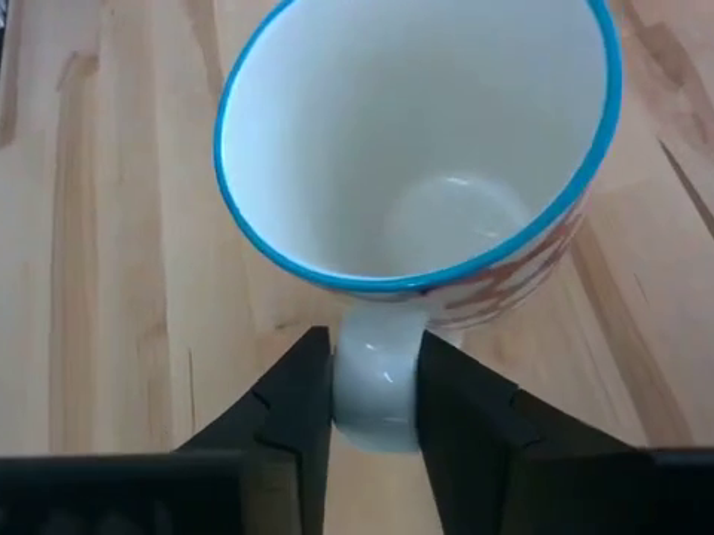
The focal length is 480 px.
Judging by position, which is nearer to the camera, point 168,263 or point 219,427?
point 219,427

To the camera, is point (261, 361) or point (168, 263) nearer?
point (261, 361)

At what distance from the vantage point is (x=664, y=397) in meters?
0.16

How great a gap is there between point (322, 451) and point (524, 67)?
0.10m

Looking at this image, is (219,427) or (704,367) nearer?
(219,427)

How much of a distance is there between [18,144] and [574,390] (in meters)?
0.36

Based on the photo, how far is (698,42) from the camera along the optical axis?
19.2 centimetres

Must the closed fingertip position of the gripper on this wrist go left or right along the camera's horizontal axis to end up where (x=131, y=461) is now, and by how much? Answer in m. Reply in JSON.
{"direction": "left", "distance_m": 0.022}

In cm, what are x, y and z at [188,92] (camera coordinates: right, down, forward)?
(-9.9, -10.2, 27.7)

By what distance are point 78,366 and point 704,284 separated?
0.27 metres

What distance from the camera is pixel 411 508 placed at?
0.17 metres

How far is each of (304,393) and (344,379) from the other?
24 mm

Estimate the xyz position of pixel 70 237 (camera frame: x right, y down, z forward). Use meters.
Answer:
(-0.165, -0.018, 0.271)

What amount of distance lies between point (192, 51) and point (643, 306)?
0.27 m

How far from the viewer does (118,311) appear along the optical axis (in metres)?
0.24

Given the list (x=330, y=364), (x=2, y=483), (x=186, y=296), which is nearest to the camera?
(x=2, y=483)

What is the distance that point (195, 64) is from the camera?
0.28 metres

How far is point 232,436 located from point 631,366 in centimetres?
15.0

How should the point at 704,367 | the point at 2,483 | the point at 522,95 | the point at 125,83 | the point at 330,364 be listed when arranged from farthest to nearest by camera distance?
1. the point at 125,83
2. the point at 704,367
3. the point at 522,95
4. the point at 330,364
5. the point at 2,483

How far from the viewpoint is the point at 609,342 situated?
0.17 m

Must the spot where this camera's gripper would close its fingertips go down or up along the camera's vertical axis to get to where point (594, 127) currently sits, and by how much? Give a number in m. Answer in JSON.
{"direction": "up", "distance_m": 0.045}

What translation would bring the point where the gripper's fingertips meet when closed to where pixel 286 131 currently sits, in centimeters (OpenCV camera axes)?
(-2.3, -5.1, 0.8)

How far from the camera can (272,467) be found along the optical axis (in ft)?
0.13

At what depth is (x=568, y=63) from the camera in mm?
102

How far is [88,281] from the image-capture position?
0.26 meters

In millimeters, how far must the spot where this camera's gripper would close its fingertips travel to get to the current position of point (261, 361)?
111

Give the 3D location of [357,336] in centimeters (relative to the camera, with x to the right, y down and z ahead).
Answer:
(0.0, 1.4, 9.9)
